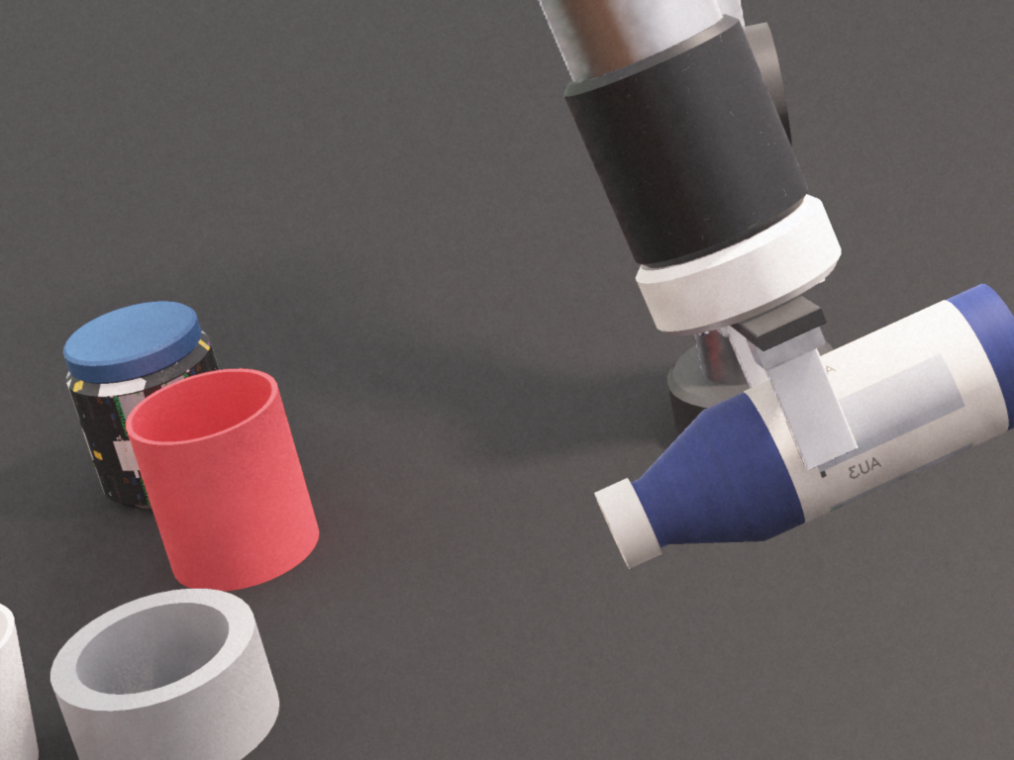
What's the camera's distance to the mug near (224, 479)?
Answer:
109.8 centimetres
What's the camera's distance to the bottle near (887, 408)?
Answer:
72.1 centimetres
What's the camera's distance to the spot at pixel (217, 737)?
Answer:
97.1 centimetres
